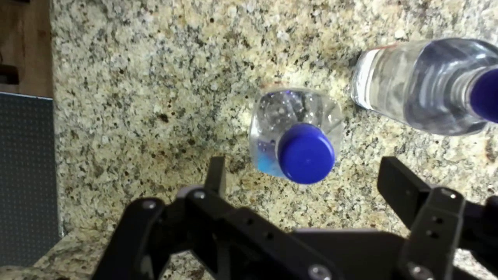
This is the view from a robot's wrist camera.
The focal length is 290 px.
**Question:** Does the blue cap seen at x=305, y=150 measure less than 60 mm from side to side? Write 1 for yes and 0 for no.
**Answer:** 1

